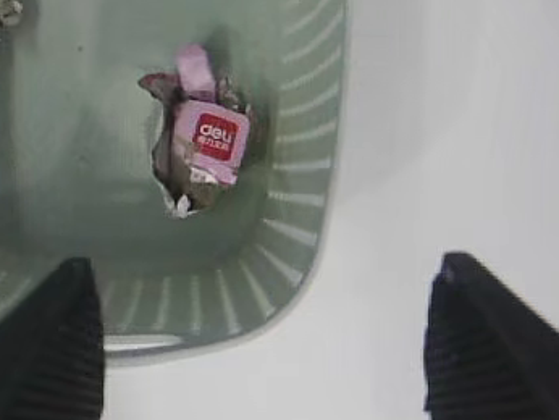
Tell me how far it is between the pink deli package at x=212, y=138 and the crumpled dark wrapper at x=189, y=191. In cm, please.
About 2.1 centimetres
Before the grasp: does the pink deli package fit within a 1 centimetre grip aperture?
No
